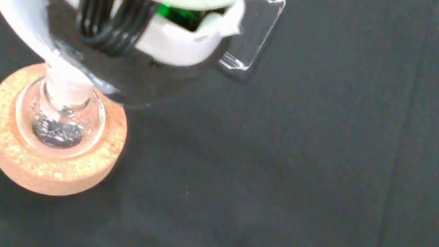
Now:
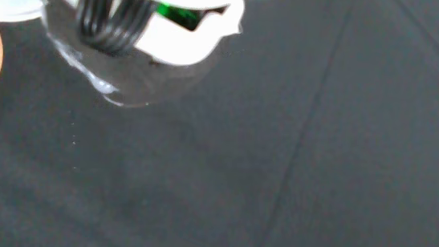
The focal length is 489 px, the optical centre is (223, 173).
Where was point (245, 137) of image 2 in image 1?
[339, 172]
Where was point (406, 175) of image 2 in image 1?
out of view
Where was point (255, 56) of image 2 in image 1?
[338, 96]
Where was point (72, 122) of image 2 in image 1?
[184, 175]
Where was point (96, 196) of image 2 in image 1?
[211, 239]
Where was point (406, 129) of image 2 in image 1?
out of view
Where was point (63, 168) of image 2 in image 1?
[180, 216]
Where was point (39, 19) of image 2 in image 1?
hidden
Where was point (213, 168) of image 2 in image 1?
[312, 204]
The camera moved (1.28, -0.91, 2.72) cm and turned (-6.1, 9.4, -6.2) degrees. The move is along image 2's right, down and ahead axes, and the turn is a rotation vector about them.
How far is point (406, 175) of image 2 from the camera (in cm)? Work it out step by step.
Match in image 1: out of view, so can't triangulate
Depth ≈ 49.9 cm
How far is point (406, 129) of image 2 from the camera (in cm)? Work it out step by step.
Match in image 1: out of view, so can't triangulate
Depth ≈ 51.6 cm
